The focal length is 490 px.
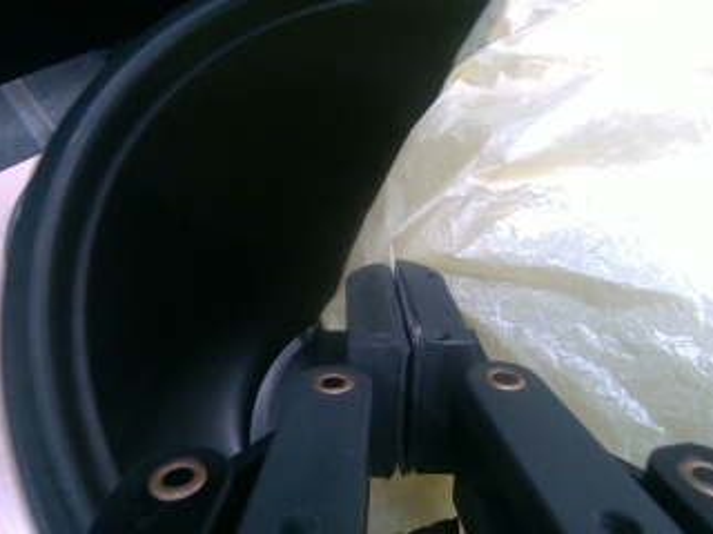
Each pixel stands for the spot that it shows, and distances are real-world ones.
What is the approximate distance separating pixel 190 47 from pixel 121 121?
0.115 feet

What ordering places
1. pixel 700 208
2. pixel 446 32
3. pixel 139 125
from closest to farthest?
pixel 700 208
pixel 139 125
pixel 446 32

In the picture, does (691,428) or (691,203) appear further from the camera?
(691,203)

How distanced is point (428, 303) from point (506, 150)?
7.1 centimetres

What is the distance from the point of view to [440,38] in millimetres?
202

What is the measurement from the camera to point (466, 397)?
0.070 meters

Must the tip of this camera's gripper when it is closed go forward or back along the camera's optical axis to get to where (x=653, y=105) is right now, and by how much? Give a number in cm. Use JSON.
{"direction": "forward", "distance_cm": 3.4}

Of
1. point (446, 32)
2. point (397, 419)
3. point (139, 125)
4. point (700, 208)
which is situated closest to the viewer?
point (397, 419)

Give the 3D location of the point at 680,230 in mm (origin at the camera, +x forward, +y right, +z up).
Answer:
(121, 80, 9)

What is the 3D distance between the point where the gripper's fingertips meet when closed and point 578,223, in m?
0.054

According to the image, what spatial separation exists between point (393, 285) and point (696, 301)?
6.5 cm

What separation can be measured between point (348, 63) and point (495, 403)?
0.168 meters

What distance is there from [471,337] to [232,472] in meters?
0.043

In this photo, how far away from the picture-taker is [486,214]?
0.429 feet

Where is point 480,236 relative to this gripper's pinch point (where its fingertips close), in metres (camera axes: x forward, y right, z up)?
(0.013, 0.026, 0.014)

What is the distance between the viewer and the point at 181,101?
0.162 meters

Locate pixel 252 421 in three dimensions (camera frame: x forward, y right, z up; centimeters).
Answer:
(28.4, -6.1, -9.1)

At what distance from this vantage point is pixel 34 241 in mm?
121

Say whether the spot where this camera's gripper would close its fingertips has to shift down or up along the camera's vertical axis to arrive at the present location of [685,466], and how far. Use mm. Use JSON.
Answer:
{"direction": "down", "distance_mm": 17}

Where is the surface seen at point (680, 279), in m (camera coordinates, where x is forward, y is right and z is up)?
(0.109, 0.072, -0.003)

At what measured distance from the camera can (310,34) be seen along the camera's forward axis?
18.3 cm

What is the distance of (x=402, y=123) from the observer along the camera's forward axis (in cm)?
22.5

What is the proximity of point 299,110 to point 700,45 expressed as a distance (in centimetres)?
14.4

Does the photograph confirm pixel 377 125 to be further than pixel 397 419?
Yes

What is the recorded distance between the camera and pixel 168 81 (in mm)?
155

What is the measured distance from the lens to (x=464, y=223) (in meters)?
0.131

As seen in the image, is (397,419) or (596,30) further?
(596,30)
